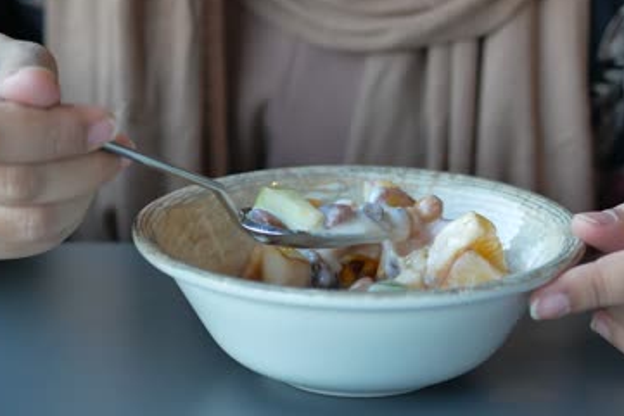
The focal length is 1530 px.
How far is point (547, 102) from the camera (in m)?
0.854
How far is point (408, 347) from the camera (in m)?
0.584
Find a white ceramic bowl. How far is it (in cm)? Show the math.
Location: (355, 318)
Endpoints: (147, 259), (573, 263)
Size in pixels = sqrt((573 - 147)^2 + (263 - 259)^2) = 426 px
True size: about 16.5 cm
Distance from the camera = focal length * true size / size in pixels = 1530 * 16.5 / 426 = 59.3 cm
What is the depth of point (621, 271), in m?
0.615
